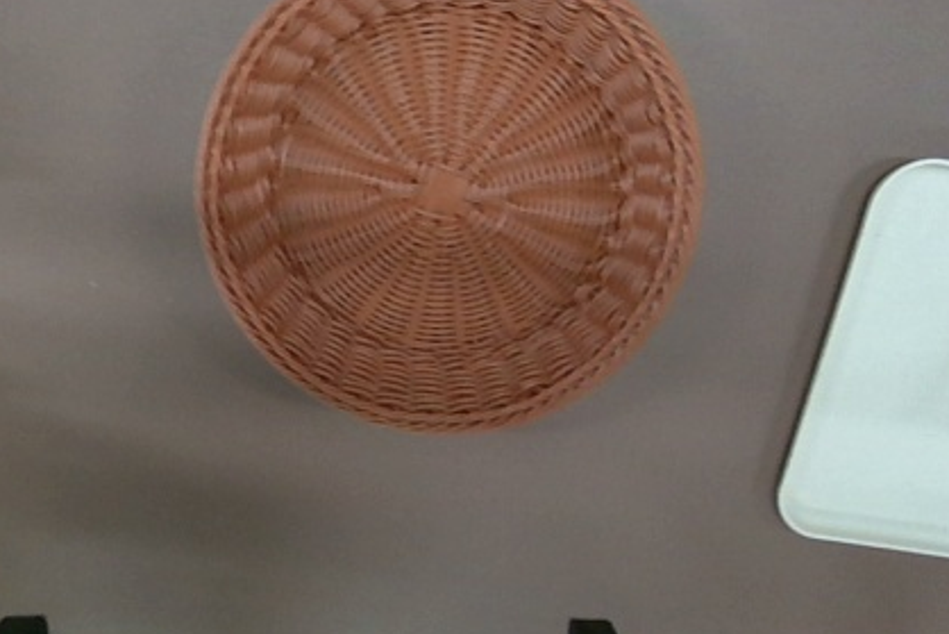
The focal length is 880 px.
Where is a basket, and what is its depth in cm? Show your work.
Pixel: (452, 167)
Endpoints: (200, 214), (698, 148)
Span in the image = sqrt((698 - 200)^2 + (214 - 148)^2) = 502 px
Real span: about 28.9 cm
Distance = focal length * real span / span in the image = 880 * 28.9 / 502 = 50.7 cm
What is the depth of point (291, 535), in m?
0.652
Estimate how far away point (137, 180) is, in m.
0.577
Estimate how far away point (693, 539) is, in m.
0.633
